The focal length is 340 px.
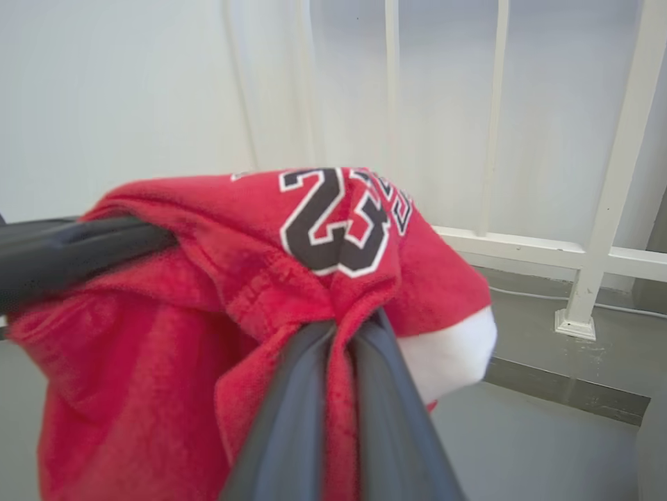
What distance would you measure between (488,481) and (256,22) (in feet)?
3.494

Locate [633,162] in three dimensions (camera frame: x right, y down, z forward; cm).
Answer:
(48.7, -14.3, 54.1)

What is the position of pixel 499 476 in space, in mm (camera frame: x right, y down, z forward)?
(268, 365, 543)

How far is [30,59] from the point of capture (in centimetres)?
70.1

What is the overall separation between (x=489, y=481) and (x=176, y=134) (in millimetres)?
1002

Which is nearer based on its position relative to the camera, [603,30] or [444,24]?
[603,30]

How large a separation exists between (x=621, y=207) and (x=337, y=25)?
79.3cm

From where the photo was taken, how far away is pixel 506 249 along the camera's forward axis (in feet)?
2.298

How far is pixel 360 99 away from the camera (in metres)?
0.977

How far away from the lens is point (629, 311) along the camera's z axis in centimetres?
73.9

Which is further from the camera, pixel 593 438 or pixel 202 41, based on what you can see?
pixel 202 41

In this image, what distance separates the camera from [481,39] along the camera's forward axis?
776 mm

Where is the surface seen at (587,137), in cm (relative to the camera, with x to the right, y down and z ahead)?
(57.3, -25.5, 75.8)

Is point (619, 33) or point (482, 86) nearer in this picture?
point (619, 33)

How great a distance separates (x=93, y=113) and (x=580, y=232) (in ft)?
4.023

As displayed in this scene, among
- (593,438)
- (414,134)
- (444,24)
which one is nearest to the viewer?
(593,438)

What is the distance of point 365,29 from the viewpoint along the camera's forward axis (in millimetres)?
882

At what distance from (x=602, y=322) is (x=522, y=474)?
1.265ft

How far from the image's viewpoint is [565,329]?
70.0 cm

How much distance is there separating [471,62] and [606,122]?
12.82 inches

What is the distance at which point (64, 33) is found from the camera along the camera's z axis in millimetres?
706

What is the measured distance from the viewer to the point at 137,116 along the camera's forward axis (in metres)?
0.832

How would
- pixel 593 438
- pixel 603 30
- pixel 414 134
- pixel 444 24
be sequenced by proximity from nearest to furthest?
pixel 593 438, pixel 603 30, pixel 444 24, pixel 414 134
